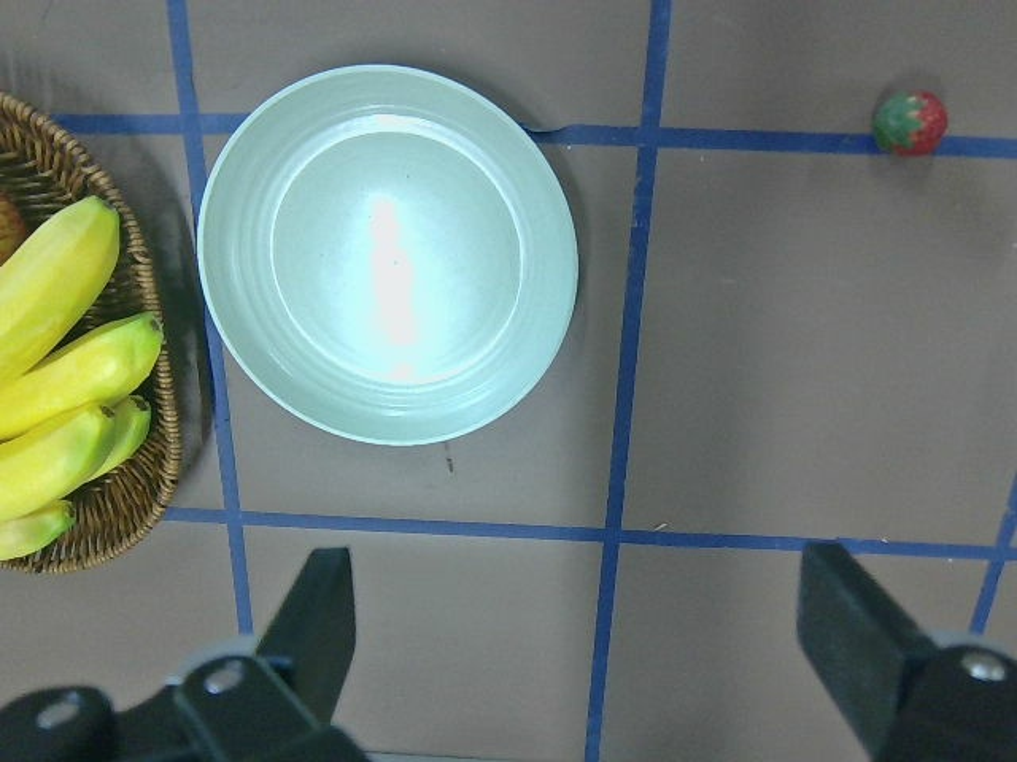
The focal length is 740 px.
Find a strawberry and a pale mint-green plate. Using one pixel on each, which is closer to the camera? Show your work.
Strawberry: at (909, 123), depth ~ 34.8 cm
Pale mint-green plate: at (386, 237), depth ~ 39.6 cm
Compare the depths: 34.8 < 39.6
Answer: strawberry
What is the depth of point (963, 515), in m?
0.449
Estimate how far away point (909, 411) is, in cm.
42.6
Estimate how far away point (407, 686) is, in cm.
51.1
